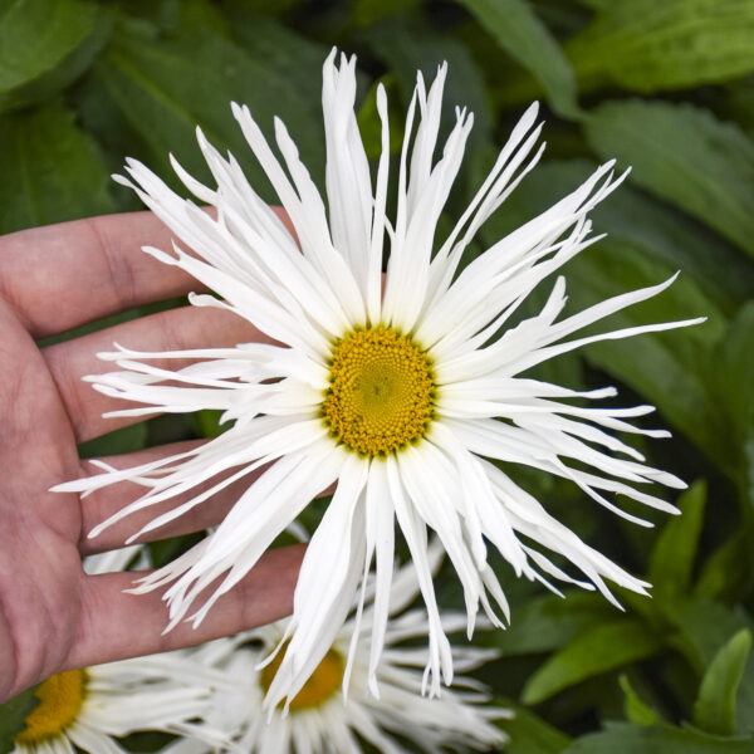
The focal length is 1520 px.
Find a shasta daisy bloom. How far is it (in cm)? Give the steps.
Pixel: (378, 378)
Edge pixels: (333, 52), (429, 690)
Size in pixels = √((429 - 333)² + (690 - 52)²) = 645 px
True size ≈ 12.7 cm
Distance = focal length × true size / size in pixels = 1520 × 12.7 / 645 = 29.9 cm
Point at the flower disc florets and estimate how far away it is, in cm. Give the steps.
Pixel: (378, 391)
Edge pixels: (375, 455), (382, 326)
Size in pixels = √((382 - 375)² + (455 - 326)²) = 129 px
True size ≈ 2.6 cm
Distance = focal length × true size / size in pixels = 1520 × 2.6 / 129 = 30.6 cm
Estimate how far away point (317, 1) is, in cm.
44.9
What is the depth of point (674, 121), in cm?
41.7
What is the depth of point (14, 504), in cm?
30.4
